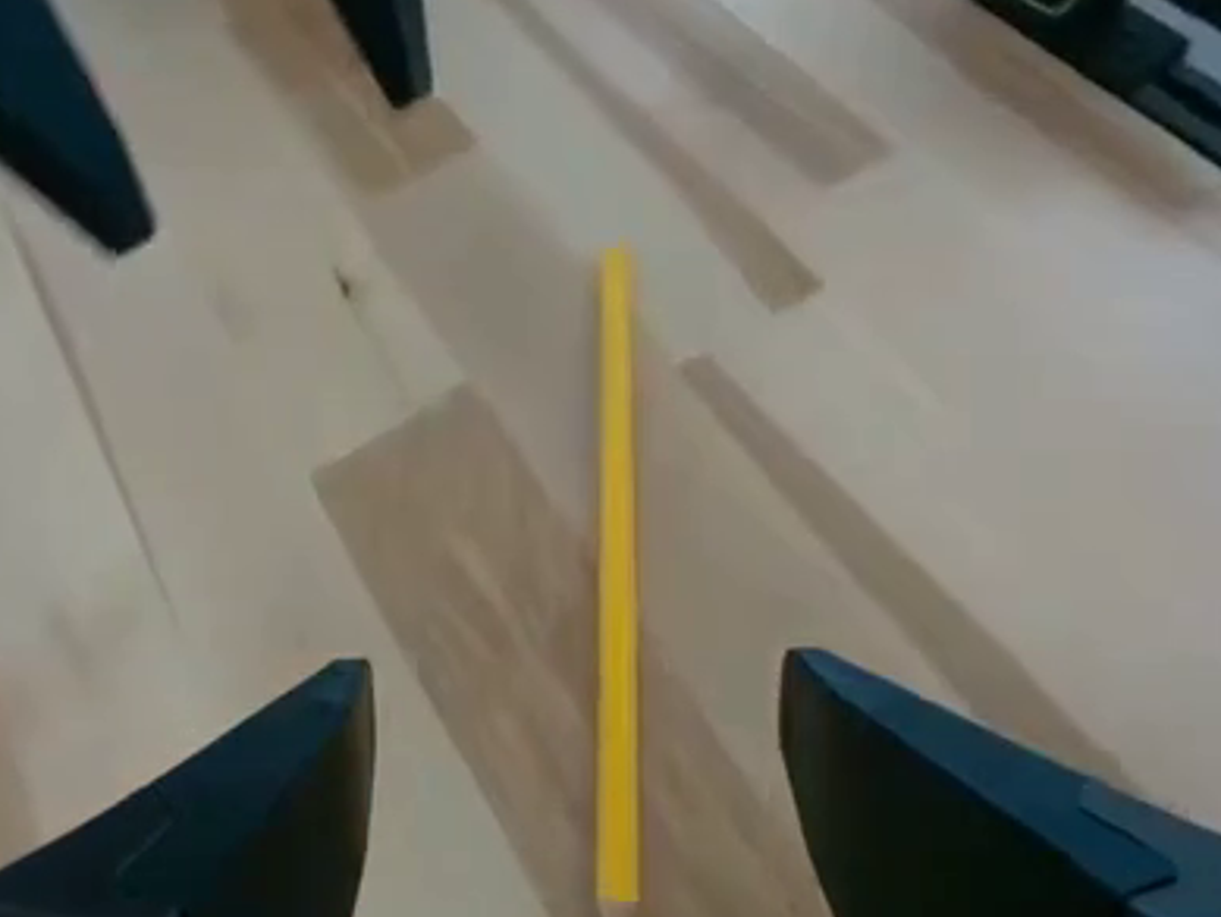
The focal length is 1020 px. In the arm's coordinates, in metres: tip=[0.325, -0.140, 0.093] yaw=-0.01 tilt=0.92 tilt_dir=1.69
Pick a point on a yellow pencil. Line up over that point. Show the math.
Yellow pencil: pixel (616, 858)
Where the gripper would land: (620, 896)
Gap right in the image ≈ 0.000 m
Gap up in the image ≈ 0.006 m
Image right, in the arm's axes = (cos(yaw), sin(yaw)) = (cos(-0.01), sin(-0.01)) = (1.000, -0.010)
Image up, in the arm's axes = (-sin(yaw), cos(yaw)) = (0.010, 1.000)
Move = gap right × image right + gap up × image up = 0.000 × (1.000, -0.010) + 0.006 × (0.010, 1.000) = (0.000, 0.006) m
Target = tip + move = (0.325, -0.140) + (0.000, 0.006) = (0.325, -0.134) m
Length of the move = √(0.000² + 0.006²) = 0.006 m
Lined up to begin with (within 0.02 m)? 0.006 < 0.02, so yes
